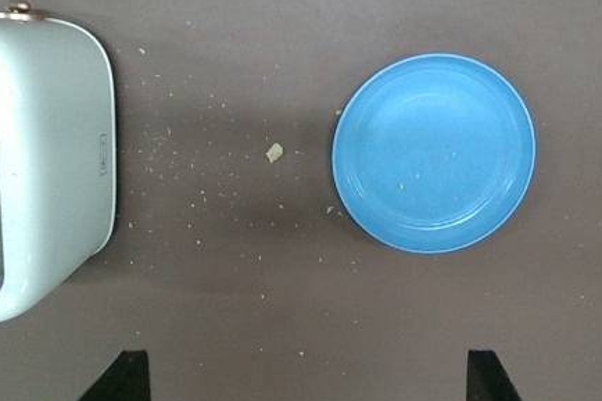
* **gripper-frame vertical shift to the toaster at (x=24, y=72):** up: 0.103 m
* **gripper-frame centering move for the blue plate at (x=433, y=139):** right: 0.098 m, up: 0.049 m
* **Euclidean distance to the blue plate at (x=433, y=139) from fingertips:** 0.395 m
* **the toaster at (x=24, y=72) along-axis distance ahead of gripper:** 0.209 m
